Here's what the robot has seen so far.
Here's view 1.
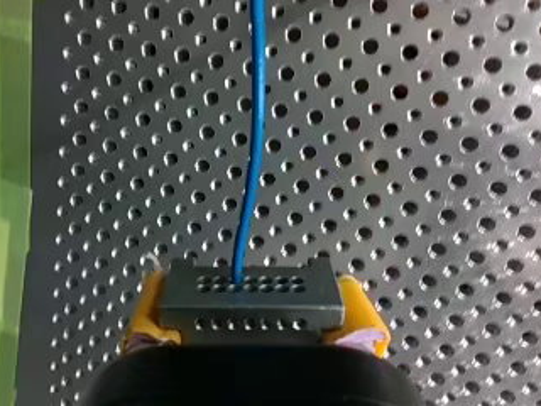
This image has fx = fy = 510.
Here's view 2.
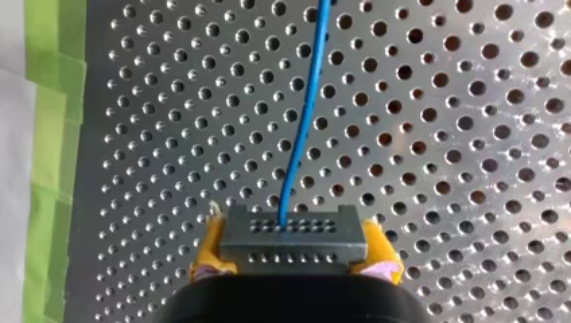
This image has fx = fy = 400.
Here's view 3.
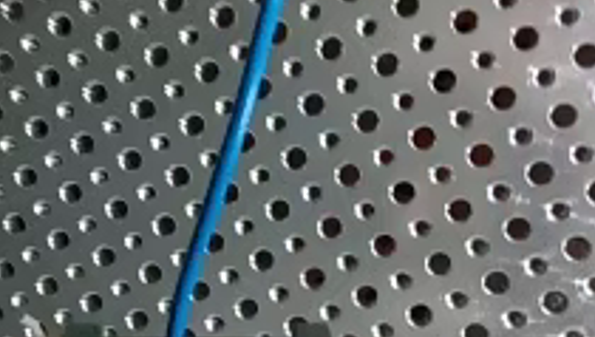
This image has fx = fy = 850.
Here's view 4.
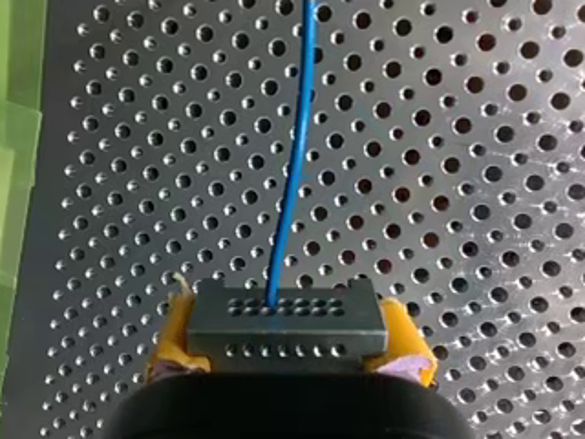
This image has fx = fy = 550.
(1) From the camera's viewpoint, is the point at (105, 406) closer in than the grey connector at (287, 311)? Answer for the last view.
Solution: no
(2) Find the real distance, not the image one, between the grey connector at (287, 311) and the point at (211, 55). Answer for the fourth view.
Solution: They're about 21.2 cm apart.
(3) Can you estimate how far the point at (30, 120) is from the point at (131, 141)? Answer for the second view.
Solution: About 8.9 cm.
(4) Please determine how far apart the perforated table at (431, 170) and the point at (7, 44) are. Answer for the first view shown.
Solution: They're about 25.8 cm apart.
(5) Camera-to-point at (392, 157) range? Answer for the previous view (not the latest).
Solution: 31.4 cm, roughly.
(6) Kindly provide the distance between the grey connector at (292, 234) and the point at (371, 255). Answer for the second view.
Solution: Around 2.3 cm, point to point.
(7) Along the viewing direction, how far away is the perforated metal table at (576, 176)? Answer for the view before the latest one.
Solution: Around 30.3 cm.
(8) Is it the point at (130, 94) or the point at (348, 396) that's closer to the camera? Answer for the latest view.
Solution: Should be the point at (348, 396).
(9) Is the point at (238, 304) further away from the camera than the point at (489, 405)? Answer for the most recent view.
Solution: no
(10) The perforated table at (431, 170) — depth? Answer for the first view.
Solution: I'd say 27.8 cm.
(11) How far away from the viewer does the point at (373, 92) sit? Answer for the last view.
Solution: The point at (373, 92) sits about 28.4 cm away.
